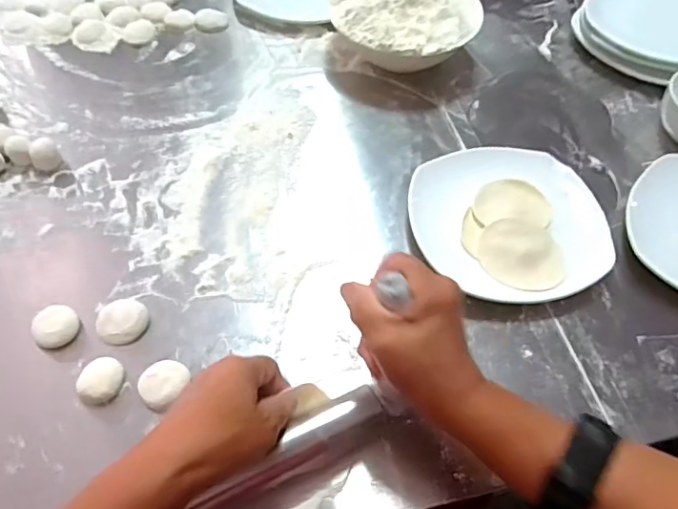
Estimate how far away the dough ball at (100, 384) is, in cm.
42.4
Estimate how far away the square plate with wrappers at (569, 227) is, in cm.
50.8
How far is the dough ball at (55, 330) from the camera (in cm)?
44.6
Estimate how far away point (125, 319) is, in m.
0.444
